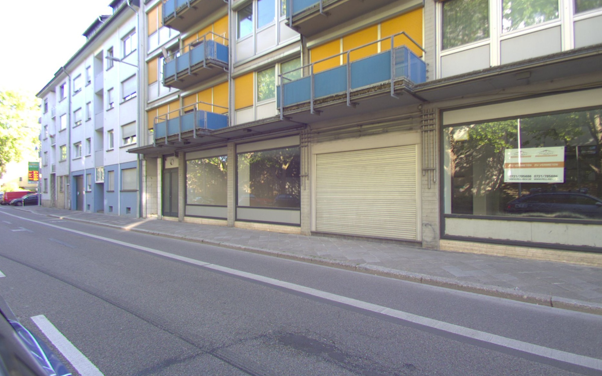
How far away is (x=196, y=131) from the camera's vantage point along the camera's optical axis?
12357 millimetres

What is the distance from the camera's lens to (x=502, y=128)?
26.7 feet

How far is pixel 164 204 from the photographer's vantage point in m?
17.0

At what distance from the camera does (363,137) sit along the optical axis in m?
9.24

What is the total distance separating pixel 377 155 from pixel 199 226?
8747mm

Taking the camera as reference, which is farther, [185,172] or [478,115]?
[185,172]

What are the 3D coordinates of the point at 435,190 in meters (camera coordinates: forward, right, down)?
(7.89, 3.25, 0.07)

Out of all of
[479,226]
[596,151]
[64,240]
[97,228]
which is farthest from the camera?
[97,228]

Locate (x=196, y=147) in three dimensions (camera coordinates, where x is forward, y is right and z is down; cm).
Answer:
(1455, -472, -181)

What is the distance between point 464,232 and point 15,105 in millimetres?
98432

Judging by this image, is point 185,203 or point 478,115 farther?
point 185,203

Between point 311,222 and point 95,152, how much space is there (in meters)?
21.7

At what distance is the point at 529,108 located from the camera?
6786 mm

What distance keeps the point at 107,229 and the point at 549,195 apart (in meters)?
22.8

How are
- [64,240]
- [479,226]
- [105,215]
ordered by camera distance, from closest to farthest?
[479,226] → [64,240] → [105,215]

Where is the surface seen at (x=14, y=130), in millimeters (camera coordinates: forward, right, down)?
(70952, -64258, -12481)

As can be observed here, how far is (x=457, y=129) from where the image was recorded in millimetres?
7970

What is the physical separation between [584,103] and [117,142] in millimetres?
22991

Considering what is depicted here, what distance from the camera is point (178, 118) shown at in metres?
16.0

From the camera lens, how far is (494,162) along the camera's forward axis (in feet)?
45.0

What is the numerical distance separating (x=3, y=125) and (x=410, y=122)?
306 ft

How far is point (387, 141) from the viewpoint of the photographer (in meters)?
8.81

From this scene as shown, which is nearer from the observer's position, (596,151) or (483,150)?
(483,150)
